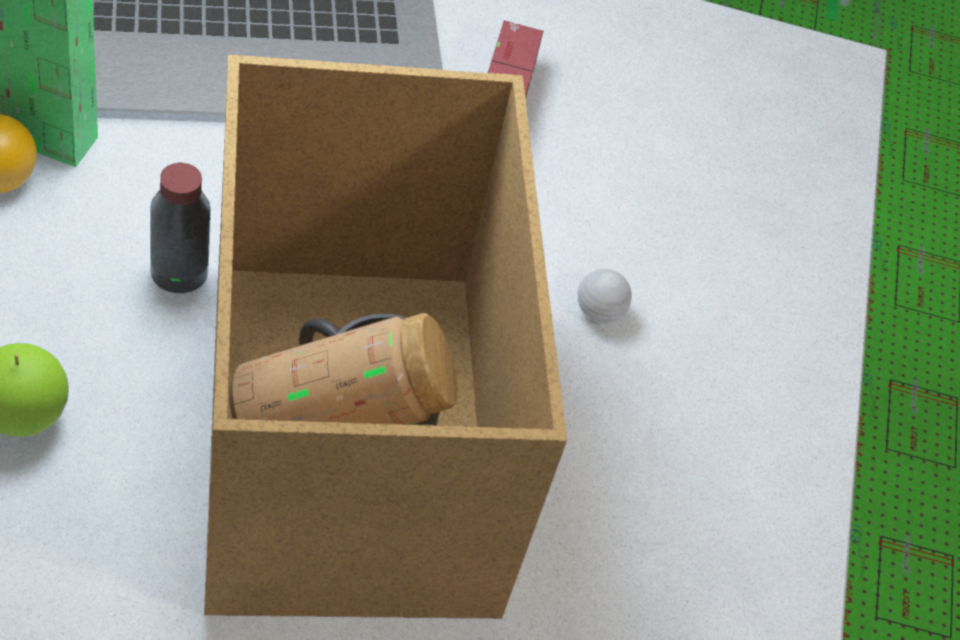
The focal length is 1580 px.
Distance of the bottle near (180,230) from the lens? Approx. 114.2 centimeters.
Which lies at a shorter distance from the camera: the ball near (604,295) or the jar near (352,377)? The jar.
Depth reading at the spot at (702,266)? Approx. 130.3 centimeters.
